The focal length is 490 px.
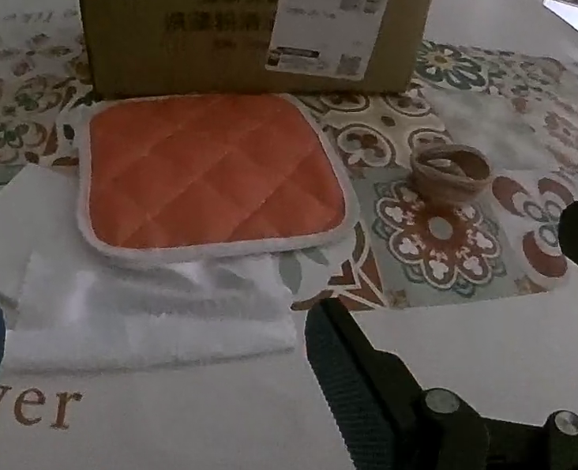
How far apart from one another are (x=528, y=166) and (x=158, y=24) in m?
0.279

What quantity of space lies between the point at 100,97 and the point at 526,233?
0.968 feet

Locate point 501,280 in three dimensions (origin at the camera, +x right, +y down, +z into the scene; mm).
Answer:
(119, 27, 252)

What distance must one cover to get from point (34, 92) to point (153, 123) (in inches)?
4.26

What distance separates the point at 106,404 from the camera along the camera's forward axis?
0.175 meters

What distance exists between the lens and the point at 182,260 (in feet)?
0.731

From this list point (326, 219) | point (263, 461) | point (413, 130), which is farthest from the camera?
point (413, 130)

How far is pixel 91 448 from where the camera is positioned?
6.37 inches

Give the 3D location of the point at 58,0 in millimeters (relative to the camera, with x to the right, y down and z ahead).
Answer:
(-233, -248, 426)

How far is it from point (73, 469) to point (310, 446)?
0.296 feet

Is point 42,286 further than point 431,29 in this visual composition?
No

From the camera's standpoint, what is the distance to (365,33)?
1.018 ft

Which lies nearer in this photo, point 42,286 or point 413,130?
point 42,286

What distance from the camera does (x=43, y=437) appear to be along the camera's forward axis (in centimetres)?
15.9

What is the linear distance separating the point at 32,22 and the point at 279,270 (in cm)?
35.4

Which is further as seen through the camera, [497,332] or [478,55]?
[478,55]

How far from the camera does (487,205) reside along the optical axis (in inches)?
11.47

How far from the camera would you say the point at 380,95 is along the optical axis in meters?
0.359

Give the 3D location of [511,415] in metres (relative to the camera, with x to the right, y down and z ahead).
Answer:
(0.108, 0.084, 0.199)

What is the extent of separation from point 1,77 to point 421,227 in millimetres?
323

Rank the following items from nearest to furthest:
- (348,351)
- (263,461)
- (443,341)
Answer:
(348,351), (263,461), (443,341)

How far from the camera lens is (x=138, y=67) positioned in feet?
0.955

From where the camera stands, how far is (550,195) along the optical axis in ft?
1.018
